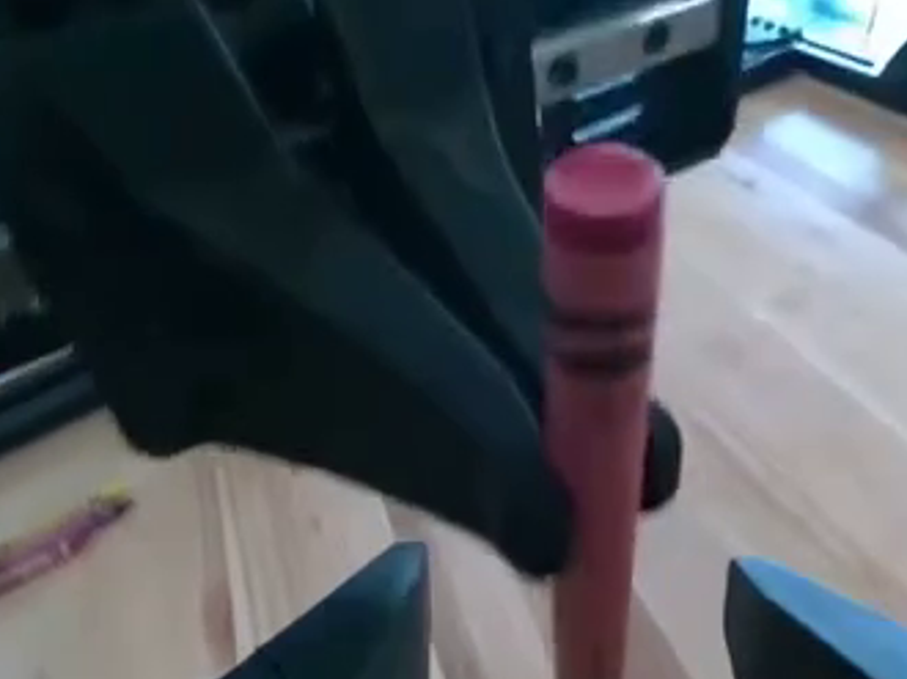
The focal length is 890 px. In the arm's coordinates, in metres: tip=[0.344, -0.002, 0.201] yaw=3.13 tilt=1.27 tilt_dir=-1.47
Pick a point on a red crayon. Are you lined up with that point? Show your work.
Red crayon: at (600, 353)
Going straight down, the gripper lands at: (604, 586)
Error right in the picture ~ 0.011 m
Error up in the picture ~ -0.016 m, ignoring height (the point only appears above the landing spot because of the viewpoint)
Picture right, in the arm's axes = (cos(yaw), sin(yaw)) = (cos(3.13), sin(3.13)) = (-1.000, 0.012)
Picture up, in the arm's axes = (-sin(yaw), cos(yaw)) = (-0.012, -1.000)
Move = error right * picture right + error up * picture up = 0.011 * (-1.000, 0.012) + (-0.016) * (-0.012, -1.000) = (-0.011, 0.016) m
New position = tip + move = (0.344, -0.002) + (-0.011, 0.016) = (0.333, 0.014) m
Distance to move = sqrt((-0.011)**2 + 0.016**2) = 0.019 m
Lined up (within 0.02 m)? 0.019 < 0.02, so yes
